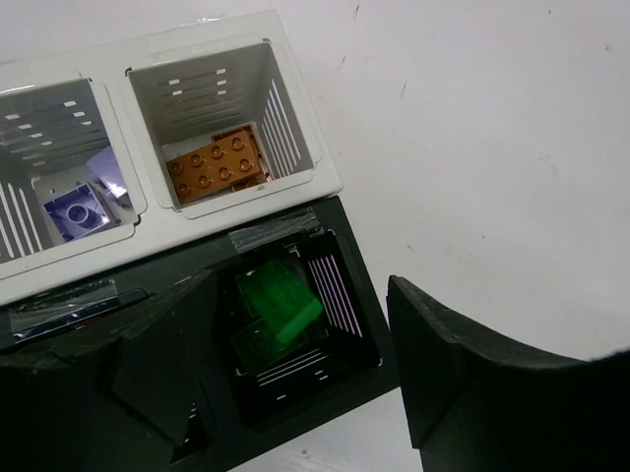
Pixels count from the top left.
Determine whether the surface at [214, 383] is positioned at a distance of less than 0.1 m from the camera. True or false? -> False
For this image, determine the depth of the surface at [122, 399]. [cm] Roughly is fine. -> Around 8 cm.
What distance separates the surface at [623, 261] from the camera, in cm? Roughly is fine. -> 41 cm from the camera.
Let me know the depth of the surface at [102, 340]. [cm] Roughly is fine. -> Looks like 8 cm.
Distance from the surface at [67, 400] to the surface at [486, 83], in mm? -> Around 437 mm, point to point.
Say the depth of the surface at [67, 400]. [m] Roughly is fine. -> It's 0.06 m away.
